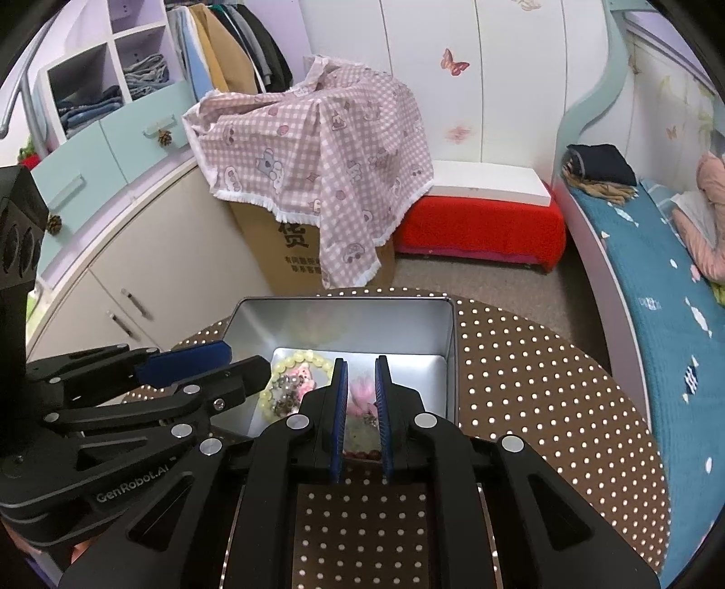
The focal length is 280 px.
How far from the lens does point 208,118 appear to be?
63.4 cm

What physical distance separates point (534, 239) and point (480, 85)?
2.344 feet

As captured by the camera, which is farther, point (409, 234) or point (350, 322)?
point (409, 234)

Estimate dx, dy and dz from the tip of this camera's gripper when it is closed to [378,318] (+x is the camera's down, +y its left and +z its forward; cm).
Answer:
(-2.6, -1.2, 4.9)

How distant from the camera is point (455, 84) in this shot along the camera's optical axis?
2.912 ft

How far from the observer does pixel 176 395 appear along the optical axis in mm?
81

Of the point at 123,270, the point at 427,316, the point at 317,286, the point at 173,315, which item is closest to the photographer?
the point at 427,316

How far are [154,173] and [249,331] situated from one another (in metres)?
0.825

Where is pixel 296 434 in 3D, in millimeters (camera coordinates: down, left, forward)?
(38, 18, 74)

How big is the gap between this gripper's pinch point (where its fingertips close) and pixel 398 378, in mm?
79

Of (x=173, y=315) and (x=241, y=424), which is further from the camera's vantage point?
(x=173, y=315)

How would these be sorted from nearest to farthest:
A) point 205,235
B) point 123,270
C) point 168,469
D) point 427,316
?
point 168,469 < point 427,316 < point 123,270 < point 205,235

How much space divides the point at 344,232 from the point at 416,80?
2.920 feet

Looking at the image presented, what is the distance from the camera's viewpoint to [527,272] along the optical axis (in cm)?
112.8

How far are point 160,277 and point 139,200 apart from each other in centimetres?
23.3

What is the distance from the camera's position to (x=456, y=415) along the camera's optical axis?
4.35 inches

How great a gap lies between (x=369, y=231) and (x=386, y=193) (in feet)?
0.579

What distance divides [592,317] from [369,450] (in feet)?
4.093

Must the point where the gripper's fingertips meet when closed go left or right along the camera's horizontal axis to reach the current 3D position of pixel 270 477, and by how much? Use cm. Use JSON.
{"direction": "left", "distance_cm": 2.2}

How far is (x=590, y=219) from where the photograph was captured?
0.720 m

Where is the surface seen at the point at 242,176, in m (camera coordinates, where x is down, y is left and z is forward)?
(-0.355, 0.326, 0.694)

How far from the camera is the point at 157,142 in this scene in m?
0.593

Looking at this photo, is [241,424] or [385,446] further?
[241,424]

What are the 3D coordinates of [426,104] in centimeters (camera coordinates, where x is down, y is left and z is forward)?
(-88.4, -31.1, 100.6)

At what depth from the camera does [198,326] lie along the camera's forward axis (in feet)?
2.624

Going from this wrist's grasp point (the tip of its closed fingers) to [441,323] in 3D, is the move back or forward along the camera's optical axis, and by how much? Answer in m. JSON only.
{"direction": "forward", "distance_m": 0.041}

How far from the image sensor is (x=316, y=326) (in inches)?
7.77
